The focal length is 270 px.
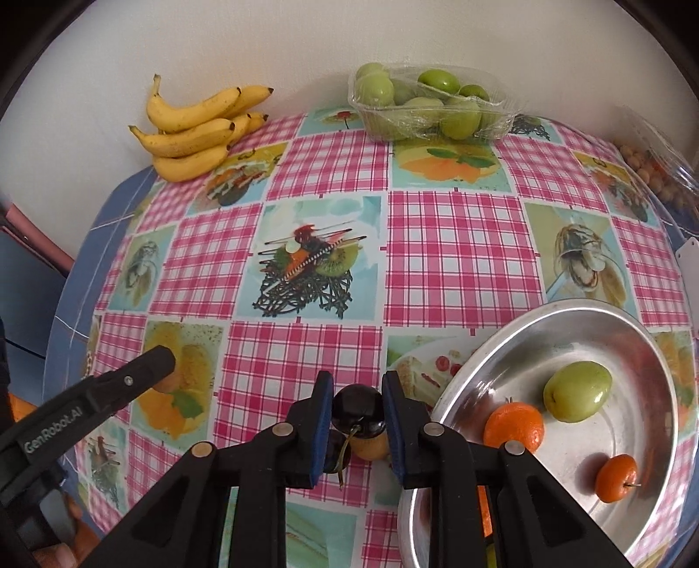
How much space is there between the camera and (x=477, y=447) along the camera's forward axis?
0.07m

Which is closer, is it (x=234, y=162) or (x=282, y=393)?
(x=282, y=393)

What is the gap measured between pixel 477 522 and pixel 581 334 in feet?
0.54

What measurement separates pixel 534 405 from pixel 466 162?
229 millimetres

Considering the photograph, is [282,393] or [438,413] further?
[282,393]

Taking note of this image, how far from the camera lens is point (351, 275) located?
202 mm

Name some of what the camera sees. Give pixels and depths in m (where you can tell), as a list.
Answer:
- small orange (616, 477)
- metal bowl (646, 362)
- dark cherry (357, 403): 0.124 m
- small yellowish fruit (371, 443): 0.135 m
- green plum (576, 391): 0.112 m

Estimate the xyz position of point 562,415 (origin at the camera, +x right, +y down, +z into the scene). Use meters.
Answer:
(0.126, 0.065, 0.116)

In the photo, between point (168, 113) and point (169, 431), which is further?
point (168, 113)

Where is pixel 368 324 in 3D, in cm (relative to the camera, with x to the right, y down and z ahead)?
(1.0, 1.1, 18.5)

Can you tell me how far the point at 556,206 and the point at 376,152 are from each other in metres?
0.20

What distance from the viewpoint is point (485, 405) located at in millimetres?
146

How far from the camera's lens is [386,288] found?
19.3cm

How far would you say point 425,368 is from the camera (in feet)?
0.55

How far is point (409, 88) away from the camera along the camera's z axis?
0.708 ft

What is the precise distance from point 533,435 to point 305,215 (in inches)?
9.57

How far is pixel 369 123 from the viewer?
0.23 meters

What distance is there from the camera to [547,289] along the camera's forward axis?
170 mm
